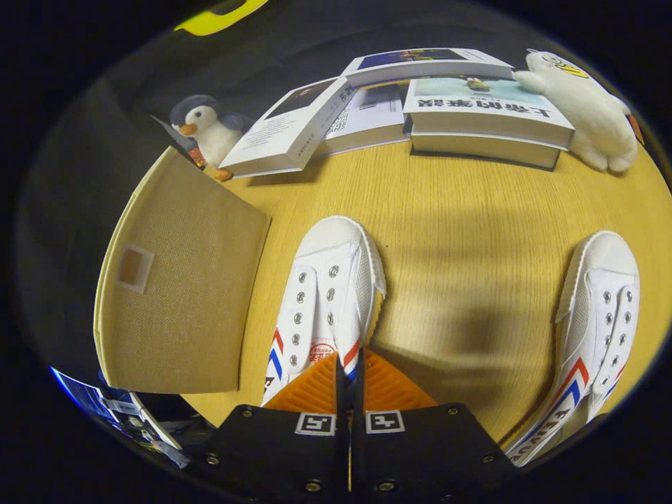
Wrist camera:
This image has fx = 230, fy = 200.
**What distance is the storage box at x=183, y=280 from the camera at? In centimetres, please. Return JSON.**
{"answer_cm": 18.1}

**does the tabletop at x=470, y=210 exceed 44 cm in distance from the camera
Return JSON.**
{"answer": false}

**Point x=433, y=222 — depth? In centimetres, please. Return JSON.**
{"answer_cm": 19.8}

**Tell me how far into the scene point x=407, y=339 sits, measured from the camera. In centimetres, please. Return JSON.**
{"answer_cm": 16.6}

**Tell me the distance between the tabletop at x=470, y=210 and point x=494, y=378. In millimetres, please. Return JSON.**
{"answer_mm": 170}

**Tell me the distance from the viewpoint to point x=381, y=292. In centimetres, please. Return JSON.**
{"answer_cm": 15.3}

